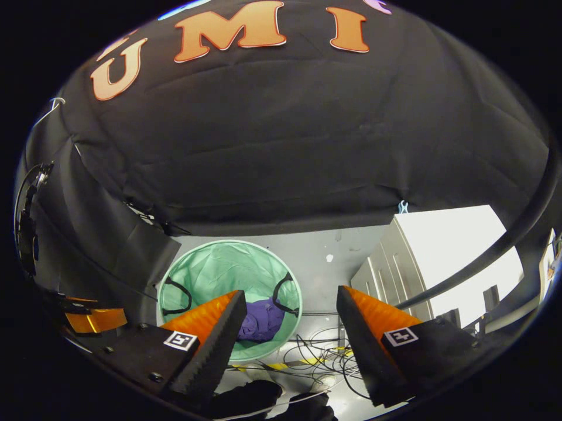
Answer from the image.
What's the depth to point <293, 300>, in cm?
roughly 45.0 cm

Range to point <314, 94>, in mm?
roughly 553 mm

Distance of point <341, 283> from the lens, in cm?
roughly 88.8 cm

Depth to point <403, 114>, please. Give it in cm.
roughly 59.6 cm

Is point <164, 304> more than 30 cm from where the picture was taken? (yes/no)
yes

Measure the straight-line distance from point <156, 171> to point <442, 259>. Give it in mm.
roughly 1156 mm

